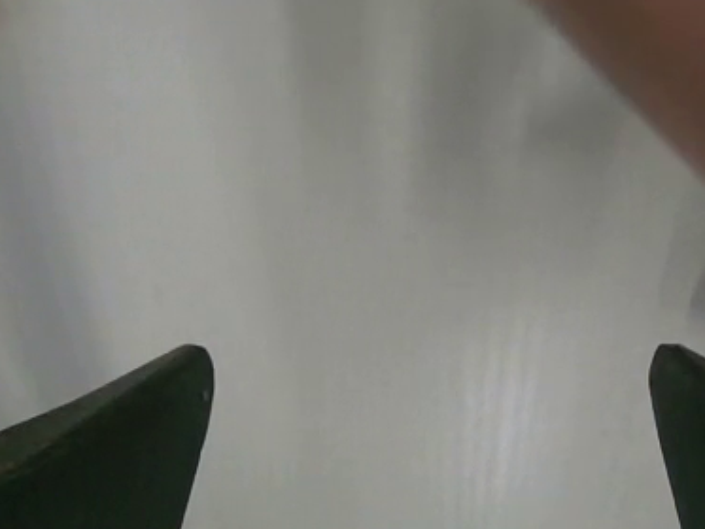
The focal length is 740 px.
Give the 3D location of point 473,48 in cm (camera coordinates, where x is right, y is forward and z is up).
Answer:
(2.5, 15.0, 4.4)

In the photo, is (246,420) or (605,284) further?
(246,420)

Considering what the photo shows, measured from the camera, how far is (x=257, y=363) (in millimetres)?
272

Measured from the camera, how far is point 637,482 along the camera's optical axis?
179mm

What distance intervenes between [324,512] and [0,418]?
34.8cm

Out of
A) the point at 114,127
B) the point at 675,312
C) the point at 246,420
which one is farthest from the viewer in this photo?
the point at 246,420

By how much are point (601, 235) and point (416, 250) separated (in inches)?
2.09

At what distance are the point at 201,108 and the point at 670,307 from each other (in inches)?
5.59

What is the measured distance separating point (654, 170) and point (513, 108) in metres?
0.032

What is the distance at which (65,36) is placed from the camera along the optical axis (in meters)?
0.250

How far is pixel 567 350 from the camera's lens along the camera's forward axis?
0.173 meters

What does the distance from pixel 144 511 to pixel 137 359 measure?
22.8 cm

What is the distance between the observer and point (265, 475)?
1.032 ft

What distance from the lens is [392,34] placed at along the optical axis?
16.2cm

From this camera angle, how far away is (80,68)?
0.253 m

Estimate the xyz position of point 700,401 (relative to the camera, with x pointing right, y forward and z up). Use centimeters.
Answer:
(5.8, 11.7, -2.3)

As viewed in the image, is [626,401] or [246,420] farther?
[246,420]

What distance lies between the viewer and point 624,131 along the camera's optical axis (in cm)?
13.6

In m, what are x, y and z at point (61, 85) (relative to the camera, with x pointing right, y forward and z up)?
(-0.099, 0.267, 0.061)

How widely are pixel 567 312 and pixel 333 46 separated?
83 mm

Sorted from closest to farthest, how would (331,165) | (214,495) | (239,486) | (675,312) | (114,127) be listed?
(675,312)
(331,165)
(114,127)
(239,486)
(214,495)

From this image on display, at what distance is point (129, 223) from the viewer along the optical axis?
0.284m
